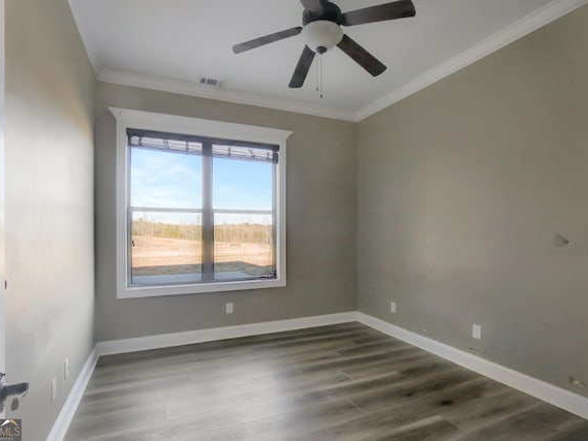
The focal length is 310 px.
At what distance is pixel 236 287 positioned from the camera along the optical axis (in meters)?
3.66

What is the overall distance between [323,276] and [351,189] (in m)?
1.28

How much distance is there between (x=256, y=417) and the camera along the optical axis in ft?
6.88

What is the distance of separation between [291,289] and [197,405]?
1.93 meters

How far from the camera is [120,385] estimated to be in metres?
2.49

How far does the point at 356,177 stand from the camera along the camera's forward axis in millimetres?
4400

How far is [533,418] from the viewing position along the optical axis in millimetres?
2142

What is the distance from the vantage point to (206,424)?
201cm

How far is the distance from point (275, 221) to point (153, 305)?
1.72 m

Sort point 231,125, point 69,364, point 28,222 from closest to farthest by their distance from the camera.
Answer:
point 28,222 < point 69,364 < point 231,125

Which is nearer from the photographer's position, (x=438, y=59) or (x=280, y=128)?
(x=438, y=59)

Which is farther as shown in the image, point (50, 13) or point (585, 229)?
point (585, 229)

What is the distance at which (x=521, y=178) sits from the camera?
252cm

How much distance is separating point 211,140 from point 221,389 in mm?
2619

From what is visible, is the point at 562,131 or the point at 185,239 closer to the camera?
the point at 562,131

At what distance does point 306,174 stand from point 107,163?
2.30 m

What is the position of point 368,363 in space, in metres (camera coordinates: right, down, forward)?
(0.72, 1.38, 2.98)

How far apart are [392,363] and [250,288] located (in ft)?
5.74

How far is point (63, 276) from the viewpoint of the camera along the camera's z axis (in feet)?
6.51

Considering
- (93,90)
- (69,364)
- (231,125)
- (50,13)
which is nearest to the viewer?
(50,13)

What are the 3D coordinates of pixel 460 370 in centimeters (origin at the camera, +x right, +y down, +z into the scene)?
(152, 137, 285)

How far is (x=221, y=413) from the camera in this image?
2.13 metres

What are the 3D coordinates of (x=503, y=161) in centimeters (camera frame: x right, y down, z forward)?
(177, -50, 264)
